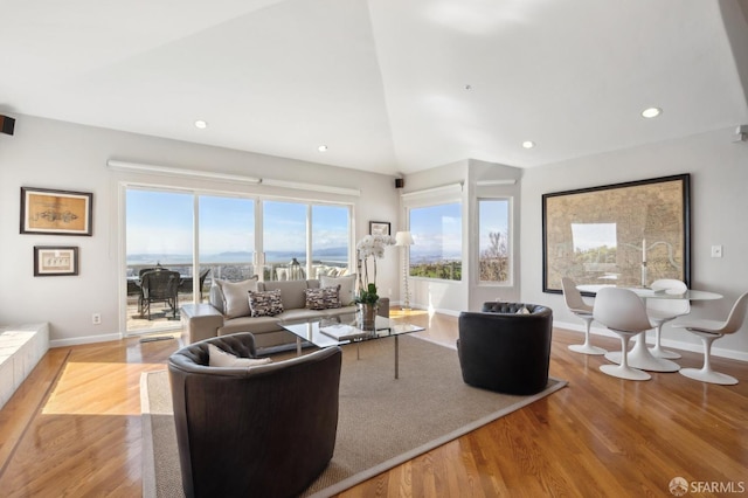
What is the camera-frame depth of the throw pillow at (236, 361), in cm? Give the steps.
Edge pixels: (207, 347), (270, 362)
True size across the line of sight ≈ 31.6 cm
Size in the image = √((270 - 207)² + (362 - 347)²) = 65 px
Focal length ≈ 360 px
Distance = focal length · true size / size in the image = 360 · 31.6 / 65 = 175.0 cm
